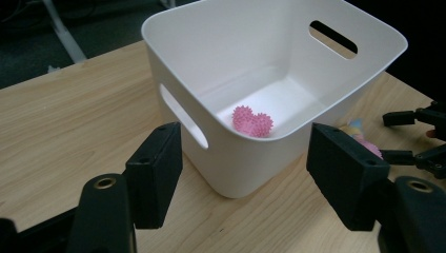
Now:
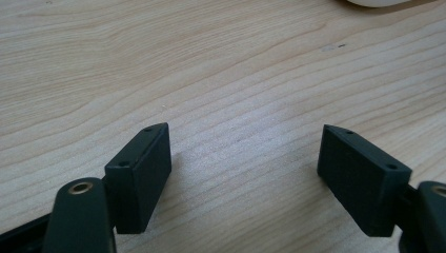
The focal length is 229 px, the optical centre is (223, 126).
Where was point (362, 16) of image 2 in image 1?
[231, 199]
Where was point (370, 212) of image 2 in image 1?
on the gripper
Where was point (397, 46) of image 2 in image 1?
[250, 221]
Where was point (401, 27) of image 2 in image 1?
[252, 204]
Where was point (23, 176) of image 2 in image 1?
out of view
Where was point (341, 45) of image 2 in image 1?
[221, 230]
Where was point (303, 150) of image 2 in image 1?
out of view
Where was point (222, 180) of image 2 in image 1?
out of view
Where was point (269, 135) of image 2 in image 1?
out of view
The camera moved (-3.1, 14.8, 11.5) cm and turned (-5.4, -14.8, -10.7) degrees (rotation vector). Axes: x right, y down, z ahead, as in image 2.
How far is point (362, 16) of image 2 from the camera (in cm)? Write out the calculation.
Same point in image 1: (231, 199)
Lens distortion: small
With the camera's turn undone = (231, 199) rotated by (5.4, 14.8, 10.7) degrees = (279, 184)
Parallax in y = 184 - 16 = 168 px
Pixels from centre = 184 - 126 = 58 px
Depth = (focal length · move down - pixels from centre · move ahead) / parallax = (229 · 14.8 - 58 · 11.5) / 168 = (3389.2 - 667) / 168 = 2722.2 / 168 = 16.2 cm
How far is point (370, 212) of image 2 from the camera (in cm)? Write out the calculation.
Same point in image 1: it moves with the camera, so can't triangulate
Depth by eye ≈ 6.4 cm
